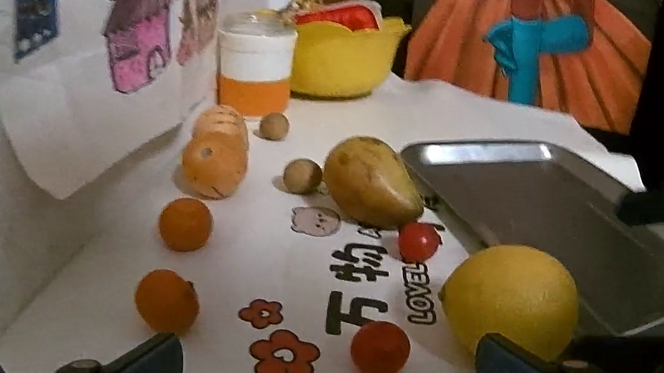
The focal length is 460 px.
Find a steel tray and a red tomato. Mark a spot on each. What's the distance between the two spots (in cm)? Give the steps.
Steel tray: at (560, 216), depth ≈ 34.3 cm
Red tomato: at (380, 350), depth ≈ 18.3 cm
Difference across the image ≈ 17.8 cm
Depth difference = 34.3 − 18.3 = 16.0 cm
Distance = √(difference across the image² + depth difference²) = √(17.8² + 16.0²) = 23.9 cm
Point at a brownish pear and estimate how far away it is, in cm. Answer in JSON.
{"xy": [371, 183], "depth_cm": 28.4}
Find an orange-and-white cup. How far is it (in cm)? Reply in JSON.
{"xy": [256, 71], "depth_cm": 45.2}
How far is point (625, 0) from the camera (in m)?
0.796
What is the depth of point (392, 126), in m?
0.503
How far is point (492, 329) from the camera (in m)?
0.178
